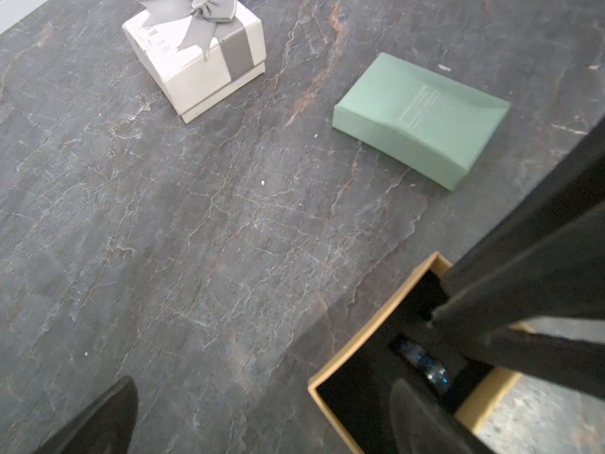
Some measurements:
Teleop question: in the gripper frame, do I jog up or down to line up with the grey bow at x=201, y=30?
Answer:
Up
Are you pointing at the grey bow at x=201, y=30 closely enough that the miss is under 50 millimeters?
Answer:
No
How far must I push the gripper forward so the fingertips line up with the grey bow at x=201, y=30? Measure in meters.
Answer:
~0.149 meters
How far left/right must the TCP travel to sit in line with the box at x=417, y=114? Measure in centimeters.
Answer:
Right: 8.7 centimeters
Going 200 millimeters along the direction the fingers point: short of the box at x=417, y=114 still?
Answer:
No
